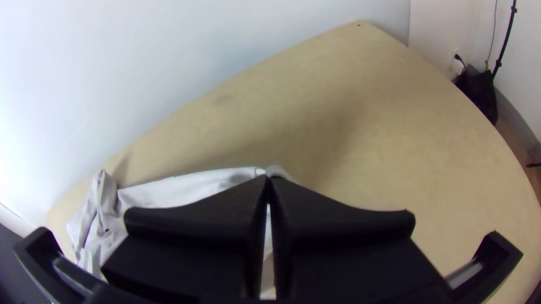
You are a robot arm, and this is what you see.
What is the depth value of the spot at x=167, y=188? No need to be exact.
I'd estimate 10 in.
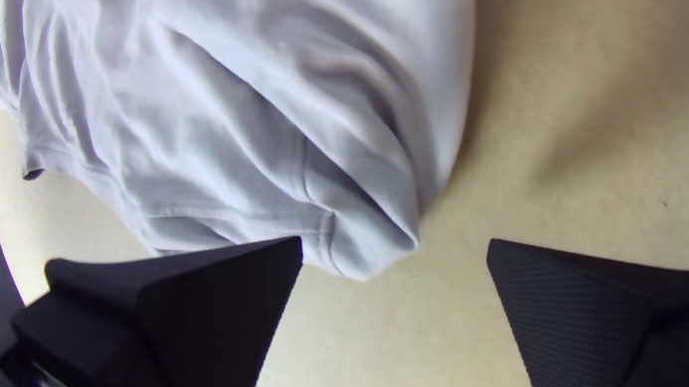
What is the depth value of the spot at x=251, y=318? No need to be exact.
I'd estimate 3 in.
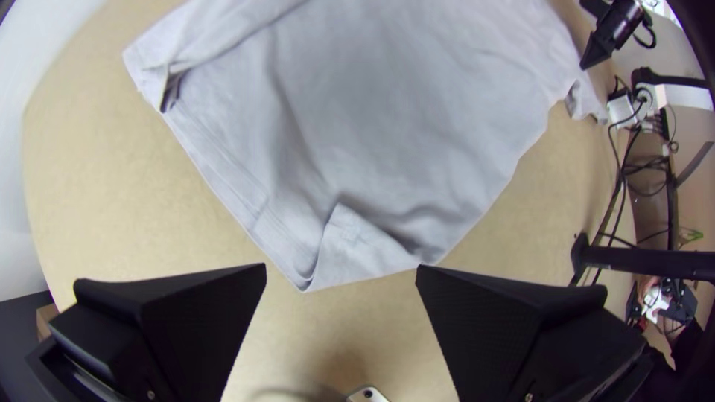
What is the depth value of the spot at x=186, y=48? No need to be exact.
I'd estimate 7 in.
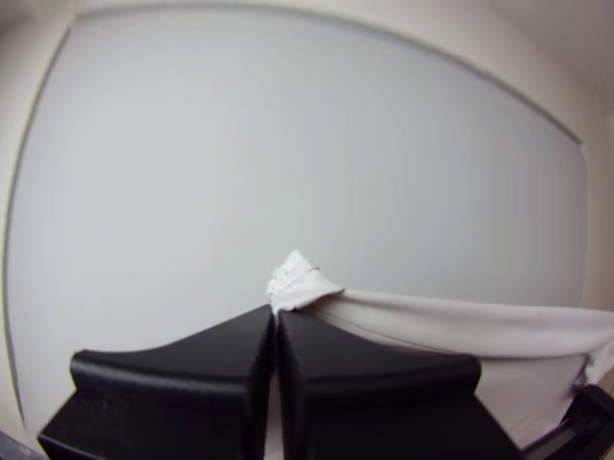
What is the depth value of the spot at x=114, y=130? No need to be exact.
I'd estimate 14 in.
